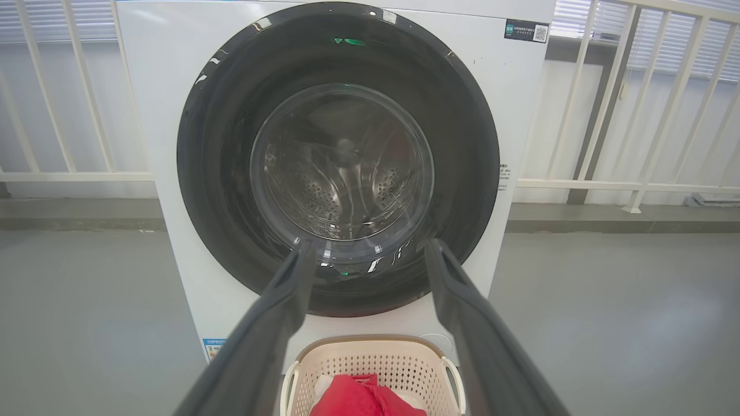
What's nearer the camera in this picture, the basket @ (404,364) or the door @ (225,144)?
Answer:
The door
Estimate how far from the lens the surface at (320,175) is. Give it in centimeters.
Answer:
51.3 centimeters
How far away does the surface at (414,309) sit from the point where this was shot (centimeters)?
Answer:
59.0 centimeters
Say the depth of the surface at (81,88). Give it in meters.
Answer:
1.119 meters
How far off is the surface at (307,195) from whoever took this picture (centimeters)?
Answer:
52.9 centimeters
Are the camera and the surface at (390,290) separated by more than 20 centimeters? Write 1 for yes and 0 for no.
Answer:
1
